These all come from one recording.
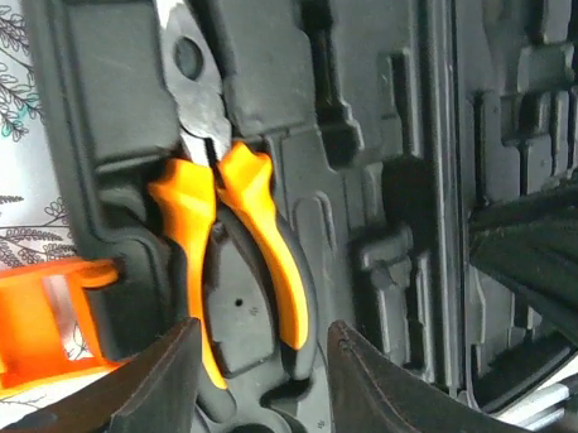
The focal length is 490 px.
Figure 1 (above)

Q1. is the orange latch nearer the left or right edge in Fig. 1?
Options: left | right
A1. left

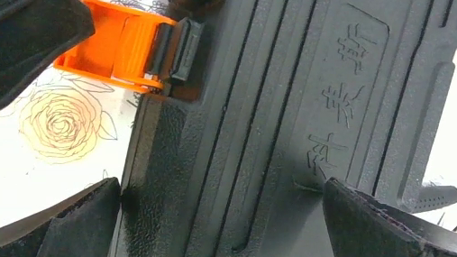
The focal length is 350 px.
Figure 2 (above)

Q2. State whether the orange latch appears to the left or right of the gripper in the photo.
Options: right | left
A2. left

